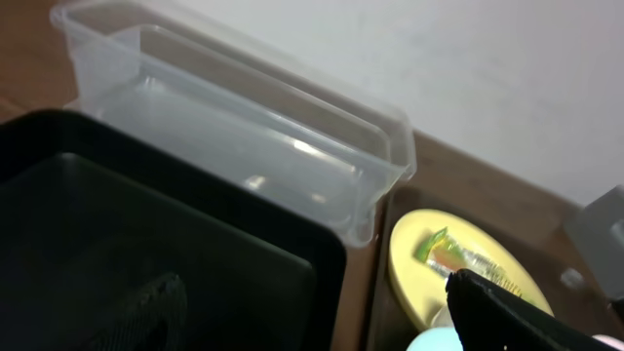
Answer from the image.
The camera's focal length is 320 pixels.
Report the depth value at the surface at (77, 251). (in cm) Looks like 21.6cm.
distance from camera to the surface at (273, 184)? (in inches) 12.1in from the camera.
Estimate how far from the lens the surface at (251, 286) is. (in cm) About 24.5cm from the camera.
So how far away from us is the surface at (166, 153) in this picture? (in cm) Roughly 26.5cm from the viewpoint.
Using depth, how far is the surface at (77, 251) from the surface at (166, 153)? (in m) Looks like 0.094m.
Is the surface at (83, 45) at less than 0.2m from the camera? No.
